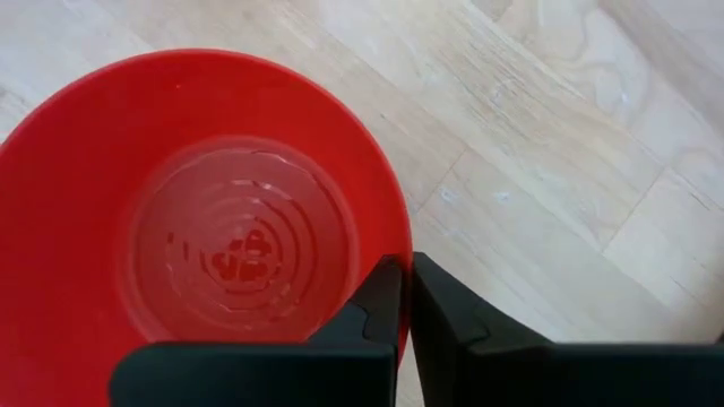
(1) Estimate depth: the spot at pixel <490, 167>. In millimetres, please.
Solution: 152 mm
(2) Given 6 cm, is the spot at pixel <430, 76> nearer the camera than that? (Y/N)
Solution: N
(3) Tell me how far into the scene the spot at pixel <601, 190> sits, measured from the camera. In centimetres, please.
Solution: 15.4 cm
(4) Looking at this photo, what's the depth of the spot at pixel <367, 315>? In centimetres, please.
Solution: 6.6 cm
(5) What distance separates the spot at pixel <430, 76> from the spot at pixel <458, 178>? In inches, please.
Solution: 1.7 in
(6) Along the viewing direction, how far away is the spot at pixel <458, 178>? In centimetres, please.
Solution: 15.1 cm
